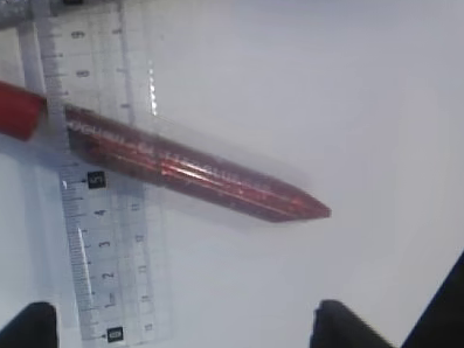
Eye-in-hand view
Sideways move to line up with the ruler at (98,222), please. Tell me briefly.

Probably 1.0 inches left.

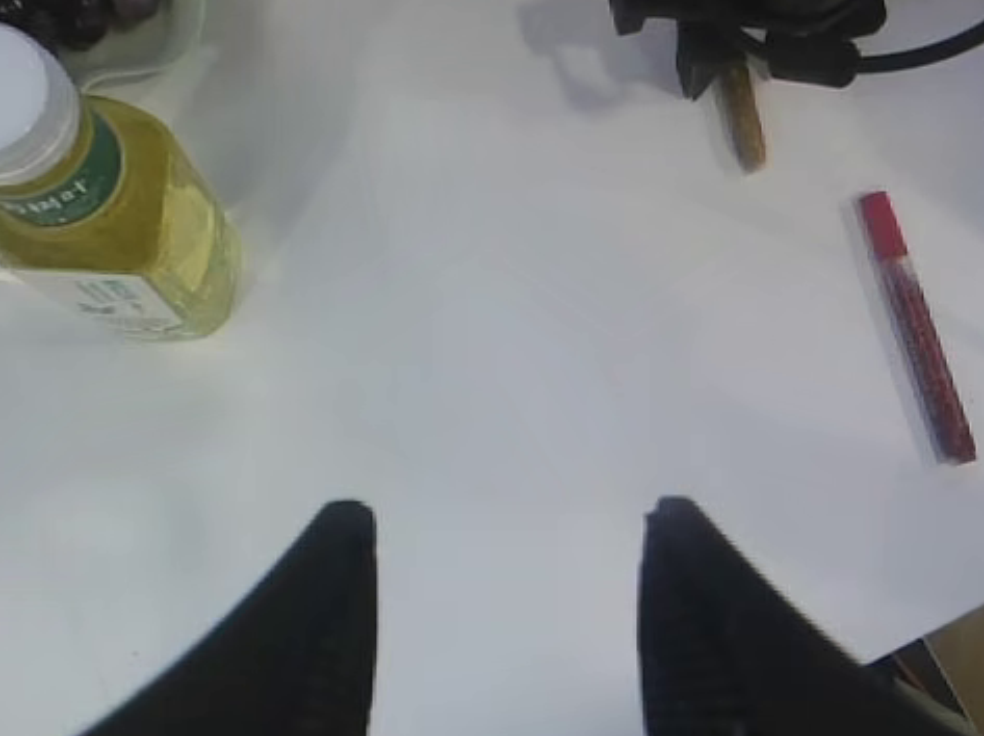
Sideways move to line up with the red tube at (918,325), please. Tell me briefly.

Probably 7.6 inches right.

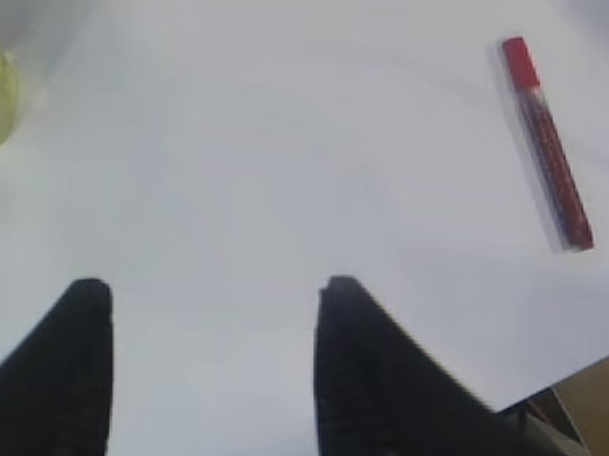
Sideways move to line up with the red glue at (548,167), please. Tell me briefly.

Probably 7.9 inches right.

